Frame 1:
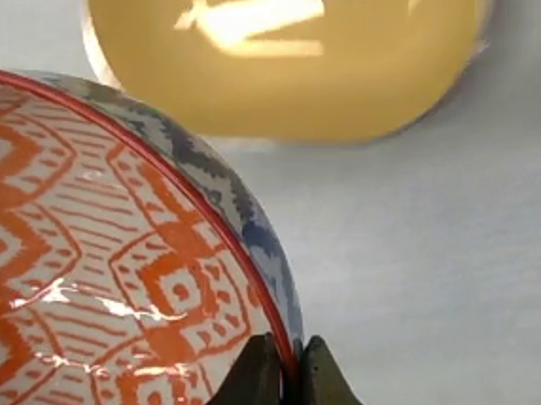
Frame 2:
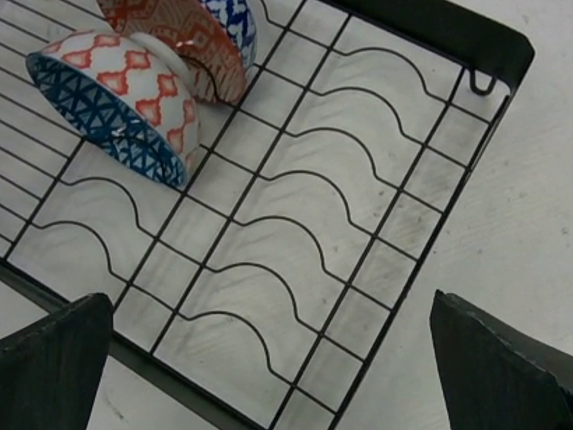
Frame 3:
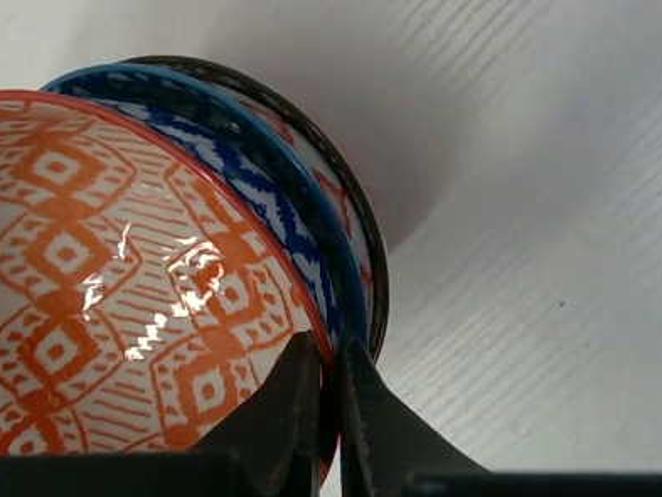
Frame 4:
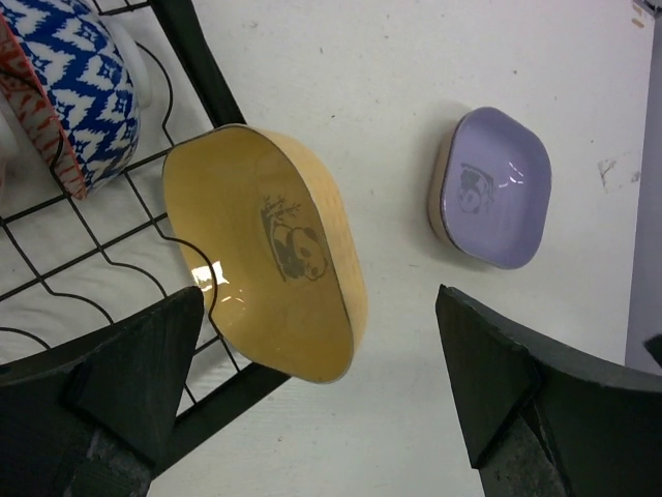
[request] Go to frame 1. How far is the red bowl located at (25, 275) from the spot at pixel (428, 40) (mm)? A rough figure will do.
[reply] Somewhere around 150mm.
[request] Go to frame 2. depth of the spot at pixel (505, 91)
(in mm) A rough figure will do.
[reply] The depth is 384mm.
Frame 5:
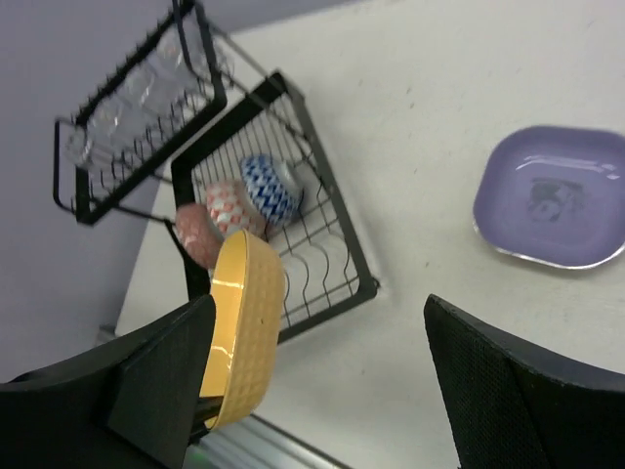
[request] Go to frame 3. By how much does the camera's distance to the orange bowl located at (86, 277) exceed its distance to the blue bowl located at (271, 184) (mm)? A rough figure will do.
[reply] 46mm behind.
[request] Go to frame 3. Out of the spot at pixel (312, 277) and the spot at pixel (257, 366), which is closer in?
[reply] It's the spot at pixel (312, 277).
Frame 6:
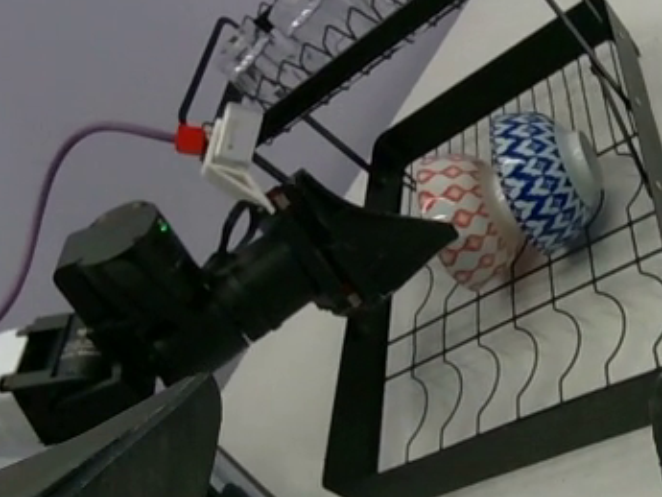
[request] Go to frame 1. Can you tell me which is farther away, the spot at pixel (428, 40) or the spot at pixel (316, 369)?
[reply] the spot at pixel (428, 40)
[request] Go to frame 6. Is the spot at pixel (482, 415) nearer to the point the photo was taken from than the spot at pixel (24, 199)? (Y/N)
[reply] Y.
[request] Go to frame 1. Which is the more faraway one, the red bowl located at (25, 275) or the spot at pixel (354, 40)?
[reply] My answer is the spot at pixel (354, 40).
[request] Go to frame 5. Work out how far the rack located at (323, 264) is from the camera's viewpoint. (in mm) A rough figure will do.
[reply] Maybe 544mm.
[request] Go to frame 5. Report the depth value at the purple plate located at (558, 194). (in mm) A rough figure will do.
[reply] About 399mm.
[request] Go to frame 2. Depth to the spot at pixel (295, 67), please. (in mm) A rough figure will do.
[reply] Roughly 407mm.
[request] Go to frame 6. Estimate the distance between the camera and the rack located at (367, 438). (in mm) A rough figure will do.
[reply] It's roughly 597mm from the lens.
